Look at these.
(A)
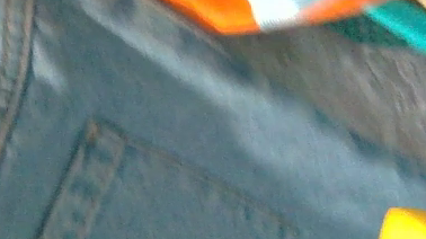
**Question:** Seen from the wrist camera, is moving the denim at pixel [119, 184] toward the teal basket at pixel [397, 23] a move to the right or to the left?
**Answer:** right

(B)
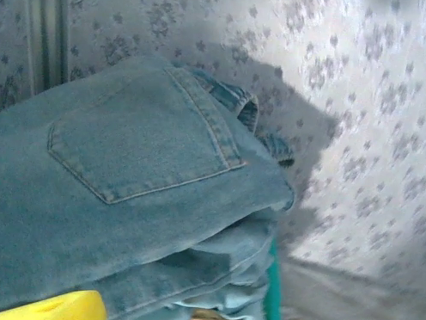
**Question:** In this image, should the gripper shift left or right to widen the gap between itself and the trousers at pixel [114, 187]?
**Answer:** right

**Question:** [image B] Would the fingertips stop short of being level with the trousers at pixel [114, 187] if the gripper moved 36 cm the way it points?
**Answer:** Nope.

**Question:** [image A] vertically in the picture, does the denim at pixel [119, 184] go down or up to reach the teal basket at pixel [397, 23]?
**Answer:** up

